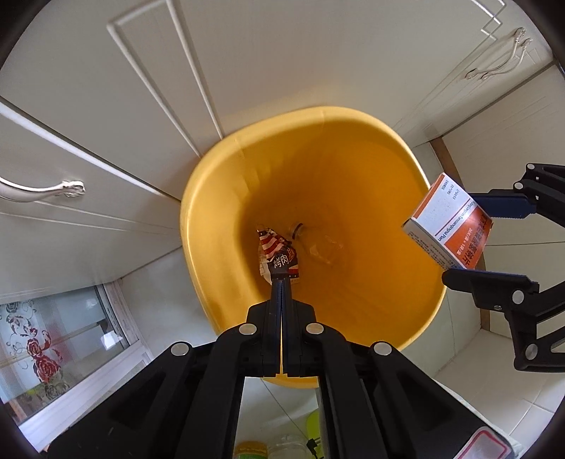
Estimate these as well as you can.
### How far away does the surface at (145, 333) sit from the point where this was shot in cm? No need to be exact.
Looks like 58 cm.

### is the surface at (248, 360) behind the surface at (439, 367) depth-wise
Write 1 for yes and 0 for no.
0

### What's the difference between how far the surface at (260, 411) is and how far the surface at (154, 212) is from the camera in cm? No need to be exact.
That's about 35 cm.

